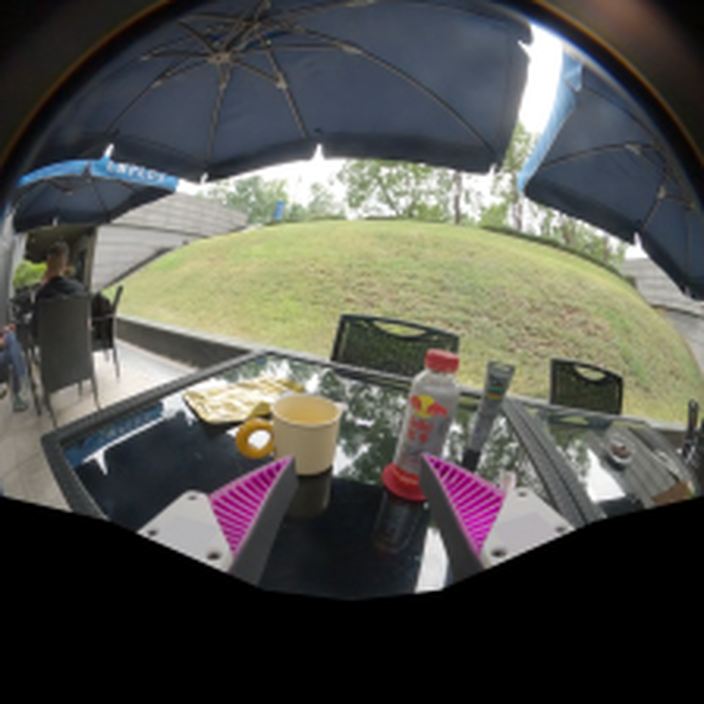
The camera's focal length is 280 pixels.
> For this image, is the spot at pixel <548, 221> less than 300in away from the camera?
yes
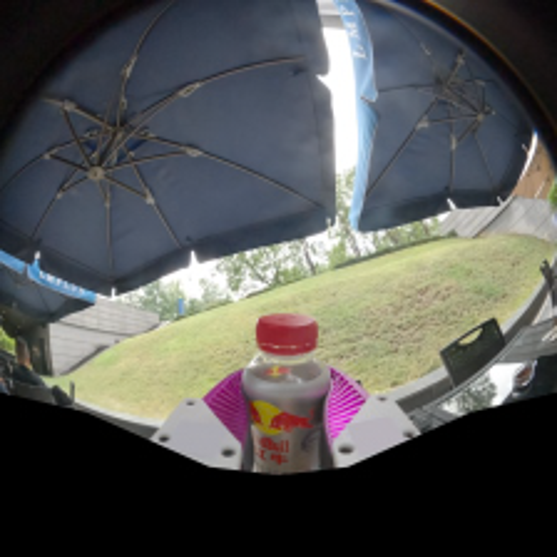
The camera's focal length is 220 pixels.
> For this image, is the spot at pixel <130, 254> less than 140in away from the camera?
yes
